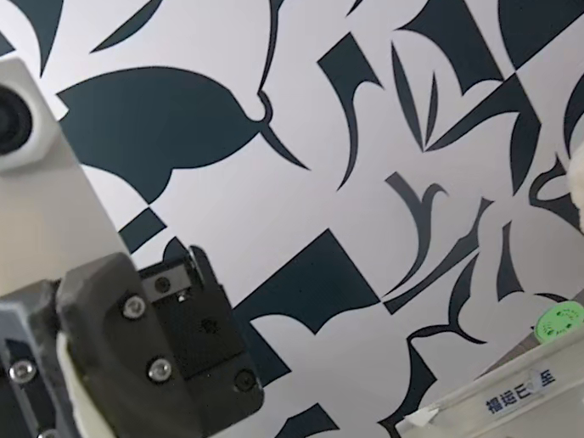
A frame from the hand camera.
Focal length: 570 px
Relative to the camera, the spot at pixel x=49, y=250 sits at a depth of 216 millimetres.
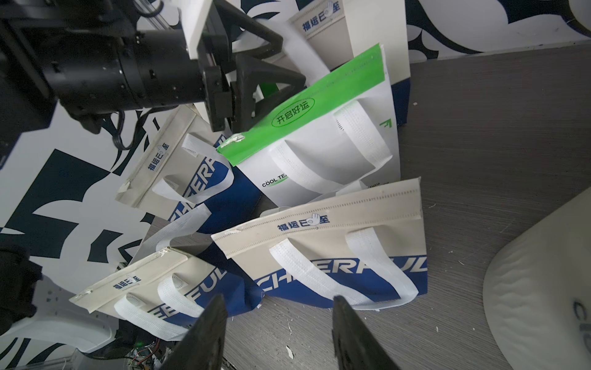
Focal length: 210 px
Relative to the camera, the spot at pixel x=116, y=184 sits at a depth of 678 millimetres.
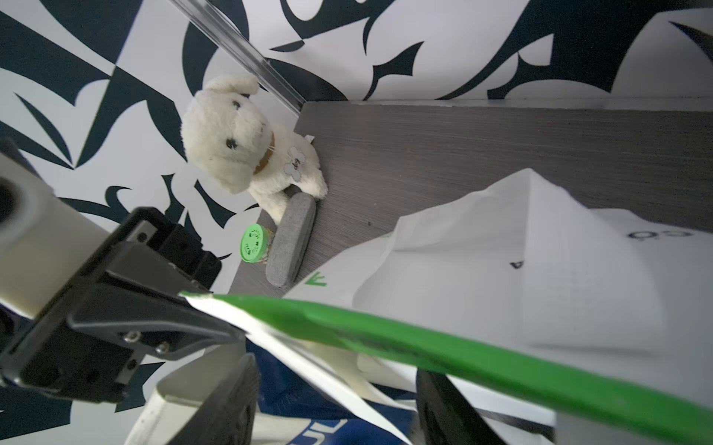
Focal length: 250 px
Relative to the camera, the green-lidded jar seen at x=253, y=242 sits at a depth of 454 millimetres.
